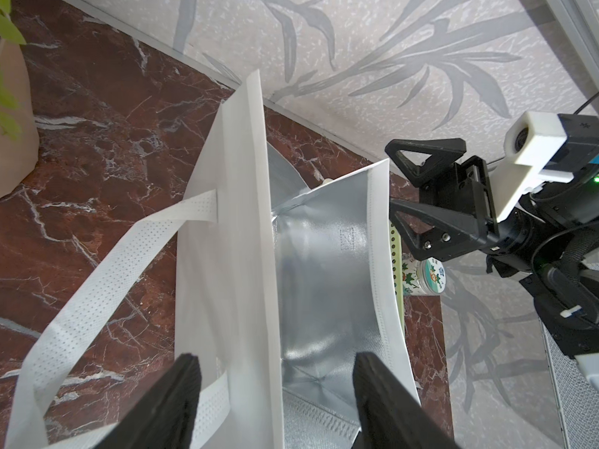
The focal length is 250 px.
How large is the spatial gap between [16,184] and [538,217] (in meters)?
0.589

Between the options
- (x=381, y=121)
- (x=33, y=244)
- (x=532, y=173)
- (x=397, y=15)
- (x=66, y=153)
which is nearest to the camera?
(x=532, y=173)

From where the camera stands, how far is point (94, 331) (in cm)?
14.2

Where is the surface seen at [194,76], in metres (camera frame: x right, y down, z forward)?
(-0.195, -0.255, 0.444)

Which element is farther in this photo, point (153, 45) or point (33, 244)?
point (153, 45)

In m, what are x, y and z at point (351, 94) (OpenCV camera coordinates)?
(0.109, -0.262, 0.551)

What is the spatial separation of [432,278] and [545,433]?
0.371 metres

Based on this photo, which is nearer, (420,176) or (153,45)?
(420,176)

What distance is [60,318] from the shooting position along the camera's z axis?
13.3 cm

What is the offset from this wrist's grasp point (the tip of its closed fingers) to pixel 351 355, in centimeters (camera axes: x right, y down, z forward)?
(6.3, 8.1, 18.1)

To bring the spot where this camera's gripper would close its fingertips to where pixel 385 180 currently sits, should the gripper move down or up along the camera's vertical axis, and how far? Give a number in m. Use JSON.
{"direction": "up", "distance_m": 0.085}

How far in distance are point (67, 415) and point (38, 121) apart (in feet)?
1.120

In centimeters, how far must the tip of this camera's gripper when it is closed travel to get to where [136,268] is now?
12.2

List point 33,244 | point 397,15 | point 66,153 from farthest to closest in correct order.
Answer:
point 397,15 → point 66,153 → point 33,244

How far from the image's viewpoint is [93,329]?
14.2cm

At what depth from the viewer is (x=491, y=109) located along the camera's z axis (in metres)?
0.583

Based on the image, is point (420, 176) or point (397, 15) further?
point (397, 15)

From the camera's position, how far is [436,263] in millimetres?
599

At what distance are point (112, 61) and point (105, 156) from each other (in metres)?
0.155

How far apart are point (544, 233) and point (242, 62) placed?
0.514m

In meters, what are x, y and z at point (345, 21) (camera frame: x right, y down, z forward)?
(0.074, -0.312, 0.419)

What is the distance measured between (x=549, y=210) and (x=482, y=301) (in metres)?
0.541

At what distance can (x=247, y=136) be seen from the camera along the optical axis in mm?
135

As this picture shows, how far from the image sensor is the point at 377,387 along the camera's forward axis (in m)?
0.078

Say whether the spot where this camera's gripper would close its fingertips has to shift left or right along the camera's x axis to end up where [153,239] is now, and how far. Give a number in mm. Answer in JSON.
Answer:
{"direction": "left", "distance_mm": 92}

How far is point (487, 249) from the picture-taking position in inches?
11.56

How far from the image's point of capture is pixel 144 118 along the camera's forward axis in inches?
14.85
